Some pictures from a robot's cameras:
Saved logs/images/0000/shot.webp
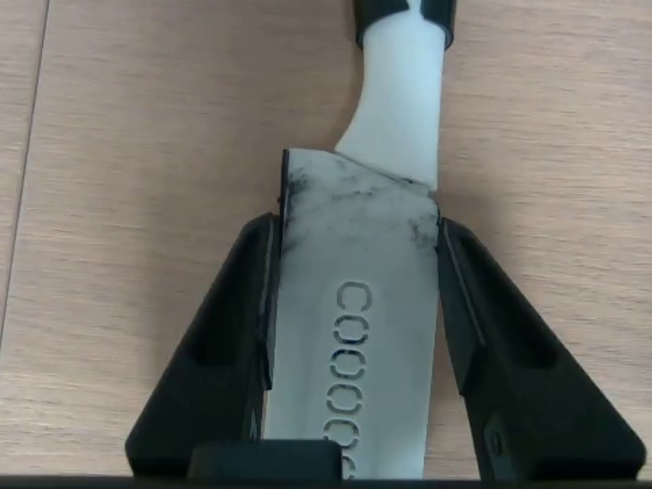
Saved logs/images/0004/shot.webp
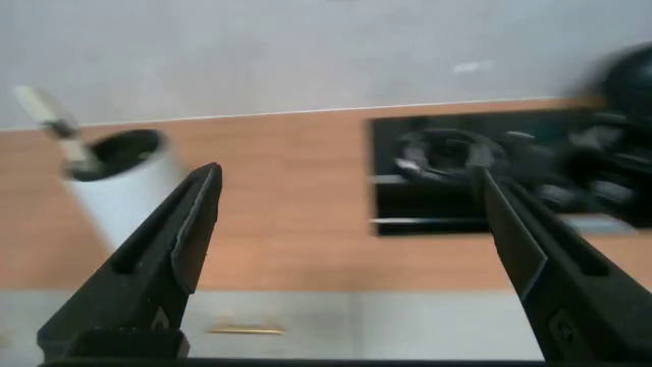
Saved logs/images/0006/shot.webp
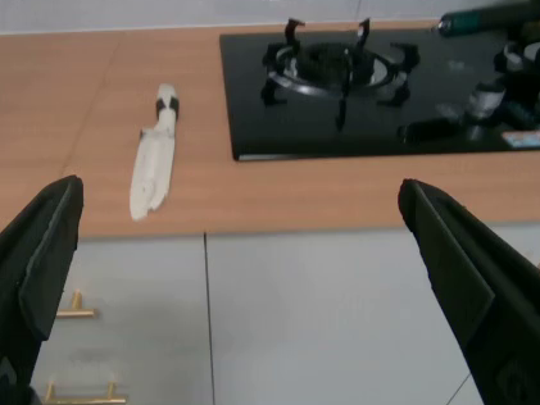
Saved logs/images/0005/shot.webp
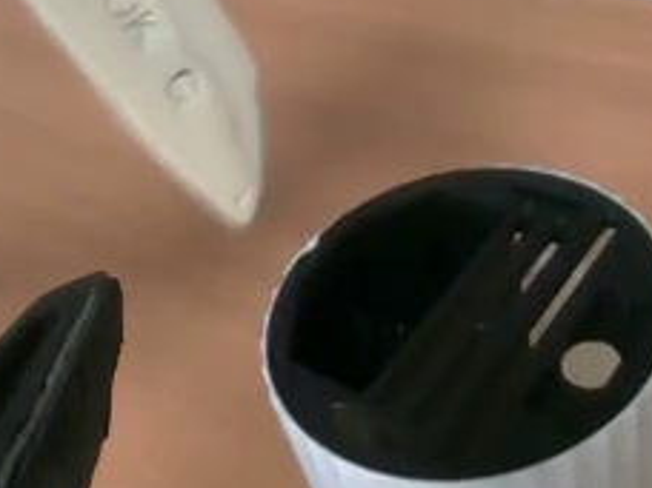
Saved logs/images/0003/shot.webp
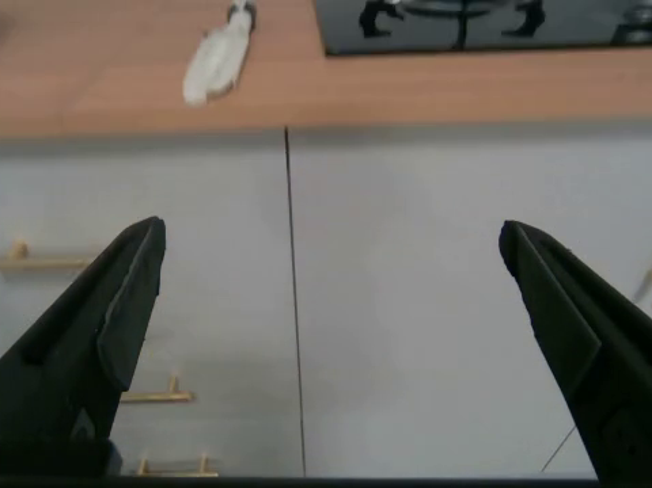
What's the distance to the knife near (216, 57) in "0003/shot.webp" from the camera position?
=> 33.9 cm
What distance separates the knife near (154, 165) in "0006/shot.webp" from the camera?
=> 43.0 cm
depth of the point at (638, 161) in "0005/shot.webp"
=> 64.8 cm
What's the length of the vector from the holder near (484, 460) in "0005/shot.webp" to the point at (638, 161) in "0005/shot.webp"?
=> 42.6 cm
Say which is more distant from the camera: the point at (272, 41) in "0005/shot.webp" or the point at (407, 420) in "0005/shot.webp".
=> the point at (272, 41) in "0005/shot.webp"
